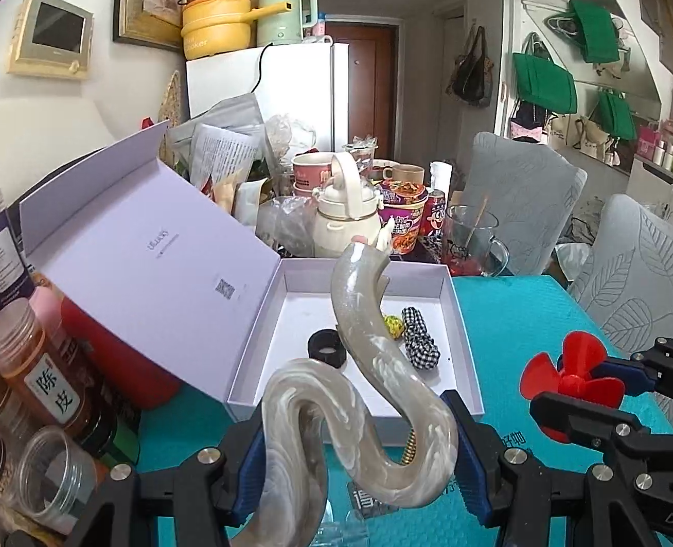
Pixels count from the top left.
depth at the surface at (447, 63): 91.0 in
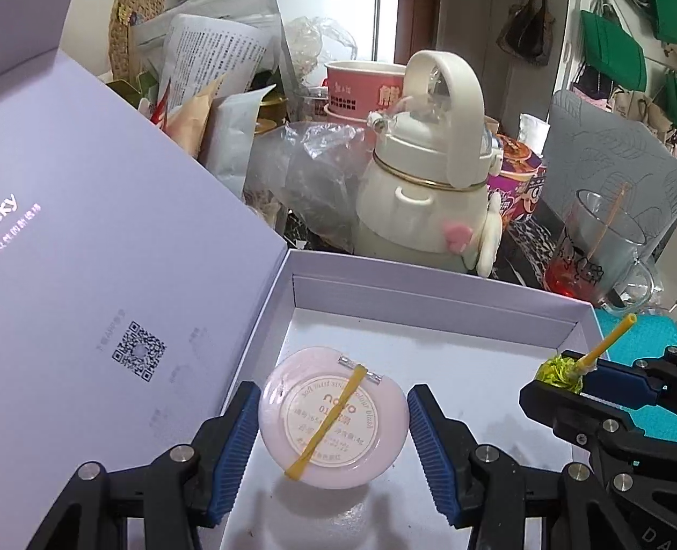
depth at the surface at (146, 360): 4.4 in
